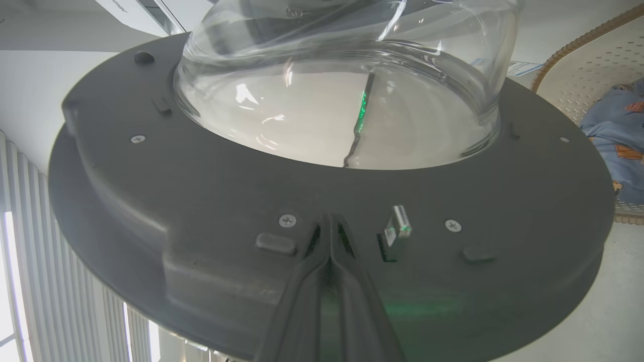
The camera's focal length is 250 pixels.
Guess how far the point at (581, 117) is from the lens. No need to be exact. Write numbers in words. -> thirty-five centimetres
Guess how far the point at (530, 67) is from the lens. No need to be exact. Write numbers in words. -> fifty-one centimetres
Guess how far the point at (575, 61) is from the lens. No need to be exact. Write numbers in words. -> thirty-three centimetres
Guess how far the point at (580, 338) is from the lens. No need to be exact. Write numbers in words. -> thirty-eight centimetres
